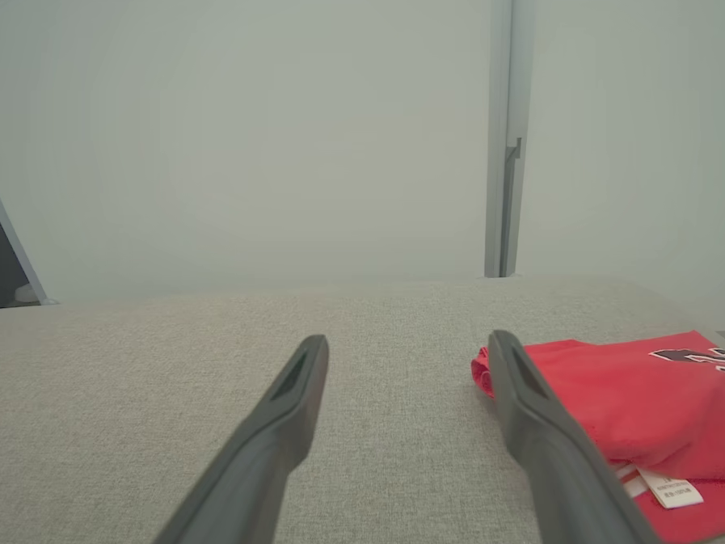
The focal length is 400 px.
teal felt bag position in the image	No teal felt bag visible
